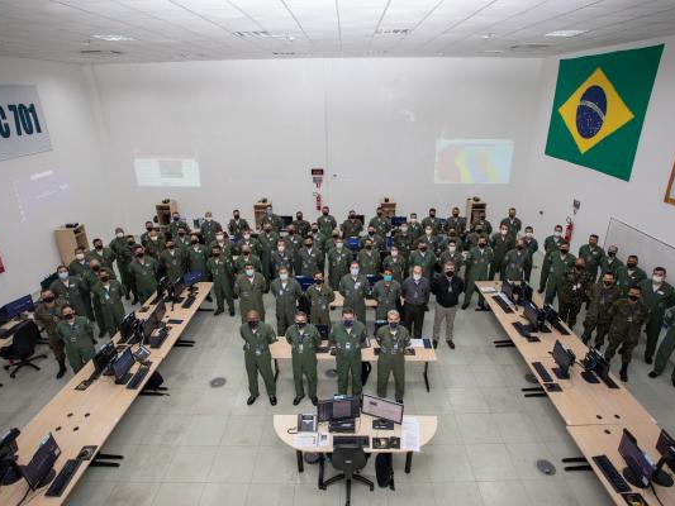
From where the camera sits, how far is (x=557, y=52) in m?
9.74

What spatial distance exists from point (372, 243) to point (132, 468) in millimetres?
5907

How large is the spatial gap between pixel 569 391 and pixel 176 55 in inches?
397

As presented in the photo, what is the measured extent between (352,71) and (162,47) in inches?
223

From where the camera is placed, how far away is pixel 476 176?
42.5 ft

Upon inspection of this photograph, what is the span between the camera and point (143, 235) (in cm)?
1015

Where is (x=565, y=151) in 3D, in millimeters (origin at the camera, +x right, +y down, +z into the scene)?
(5939, -2654, 10595)

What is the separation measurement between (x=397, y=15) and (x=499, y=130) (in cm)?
849

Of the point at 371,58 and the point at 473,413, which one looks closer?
the point at 473,413

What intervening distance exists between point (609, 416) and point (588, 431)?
0.44m

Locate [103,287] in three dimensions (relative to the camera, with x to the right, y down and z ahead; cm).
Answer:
(-441, 66, 790)

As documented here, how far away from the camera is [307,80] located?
12.1 meters

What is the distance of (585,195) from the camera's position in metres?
9.70

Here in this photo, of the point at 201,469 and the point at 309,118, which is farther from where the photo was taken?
the point at 309,118

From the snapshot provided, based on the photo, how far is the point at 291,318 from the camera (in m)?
7.86

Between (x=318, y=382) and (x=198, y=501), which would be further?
(x=318, y=382)

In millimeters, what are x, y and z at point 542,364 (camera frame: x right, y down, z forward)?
(3050, 1665, 6053)

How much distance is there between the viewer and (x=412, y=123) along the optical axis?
492 inches

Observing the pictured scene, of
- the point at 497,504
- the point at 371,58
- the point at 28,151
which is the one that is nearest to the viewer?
the point at 497,504

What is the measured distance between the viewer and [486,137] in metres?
12.6

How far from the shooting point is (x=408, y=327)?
784cm

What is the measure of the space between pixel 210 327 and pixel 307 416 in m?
4.27

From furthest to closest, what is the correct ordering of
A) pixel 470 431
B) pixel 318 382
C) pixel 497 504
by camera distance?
1. pixel 318 382
2. pixel 470 431
3. pixel 497 504
